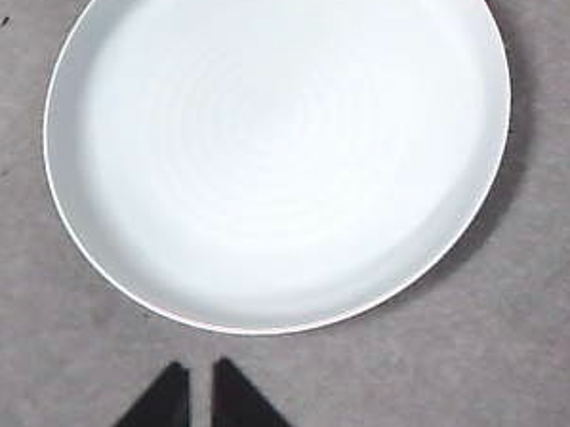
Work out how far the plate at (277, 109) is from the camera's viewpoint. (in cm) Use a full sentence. Looking through the camera, the plate at (277, 109) is about 35.4 cm away.
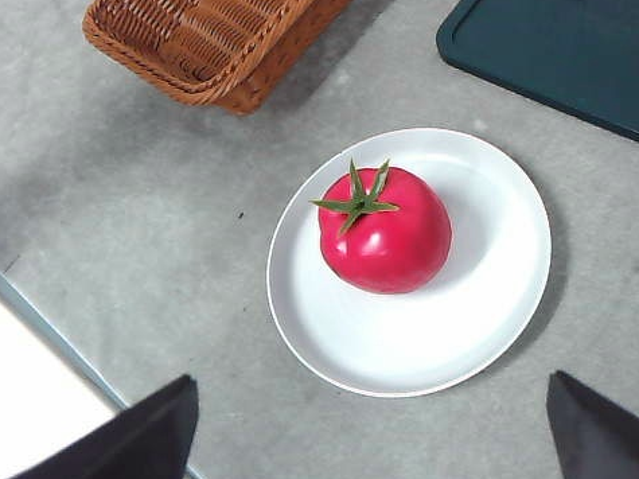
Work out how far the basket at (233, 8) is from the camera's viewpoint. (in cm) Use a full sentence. Looking through the camera, the basket at (233, 8) is about 56.6 cm away.
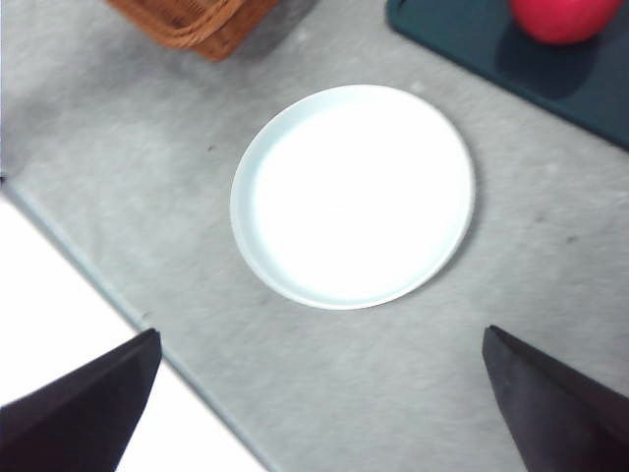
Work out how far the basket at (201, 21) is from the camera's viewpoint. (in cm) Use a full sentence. Looking through the camera, the basket at (201, 21) is about 37.3 cm away.
